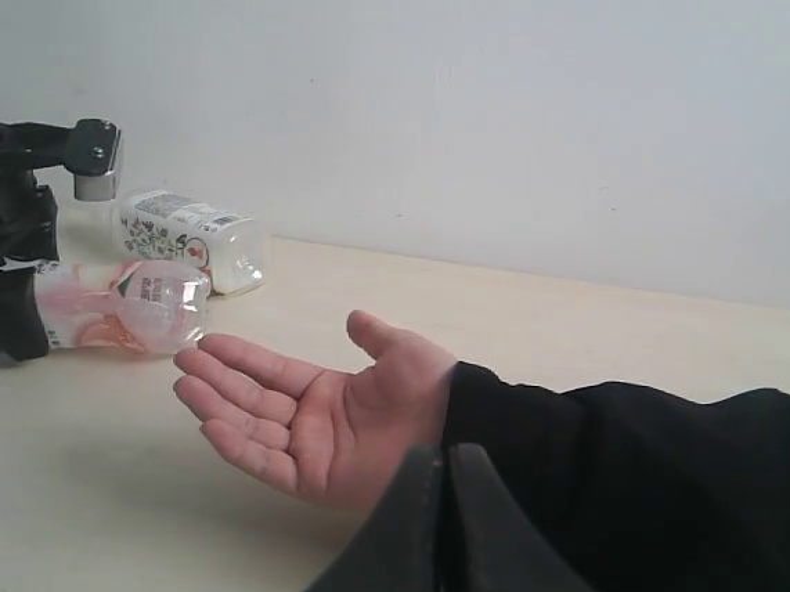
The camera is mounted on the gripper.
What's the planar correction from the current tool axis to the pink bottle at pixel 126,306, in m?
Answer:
Left 0.204 m; down 0.085 m
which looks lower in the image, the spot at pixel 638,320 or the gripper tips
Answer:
The gripper tips
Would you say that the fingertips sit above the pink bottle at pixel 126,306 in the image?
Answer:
No
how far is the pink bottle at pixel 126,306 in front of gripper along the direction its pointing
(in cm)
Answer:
32.3 cm
